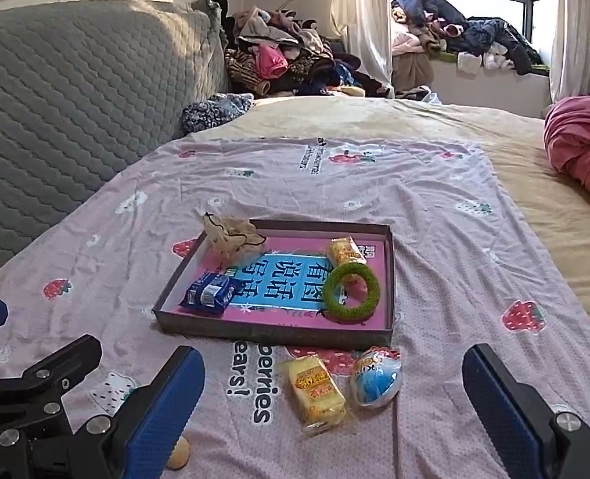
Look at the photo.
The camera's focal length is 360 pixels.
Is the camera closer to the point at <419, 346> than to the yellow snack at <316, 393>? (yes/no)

no

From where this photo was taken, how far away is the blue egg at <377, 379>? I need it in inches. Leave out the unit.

11.7

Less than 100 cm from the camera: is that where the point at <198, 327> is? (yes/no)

yes

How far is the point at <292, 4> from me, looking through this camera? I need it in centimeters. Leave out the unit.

226.1

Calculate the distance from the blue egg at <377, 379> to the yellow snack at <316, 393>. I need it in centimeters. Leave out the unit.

5.9

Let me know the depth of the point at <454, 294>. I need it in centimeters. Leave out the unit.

43.2

